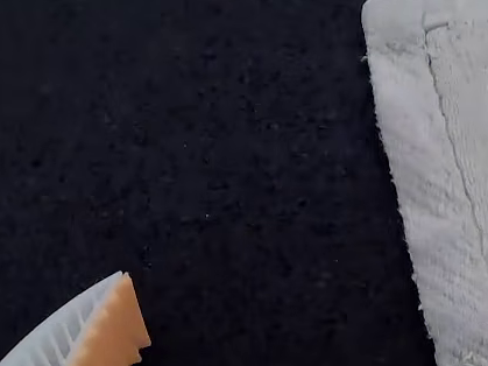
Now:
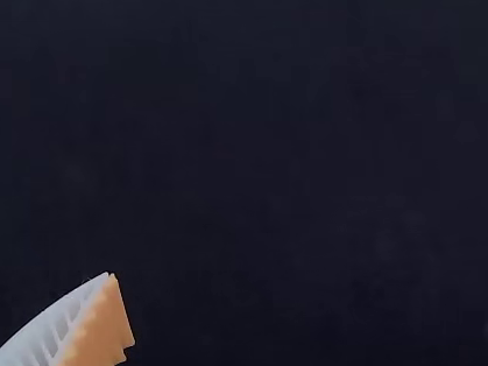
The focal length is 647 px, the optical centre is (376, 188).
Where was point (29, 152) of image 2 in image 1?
out of view
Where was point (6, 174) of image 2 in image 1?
out of view
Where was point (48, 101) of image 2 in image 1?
out of view
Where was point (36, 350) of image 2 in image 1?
on the gripper
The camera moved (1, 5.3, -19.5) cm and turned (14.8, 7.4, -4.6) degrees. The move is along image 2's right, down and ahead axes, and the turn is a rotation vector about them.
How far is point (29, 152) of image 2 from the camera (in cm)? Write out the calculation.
Match in image 1: out of view, so can't triangulate
Depth by eye ≈ 26.9 cm
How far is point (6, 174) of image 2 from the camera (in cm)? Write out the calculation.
Match in image 1: out of view, so can't triangulate
Depth by eye ≈ 25.7 cm
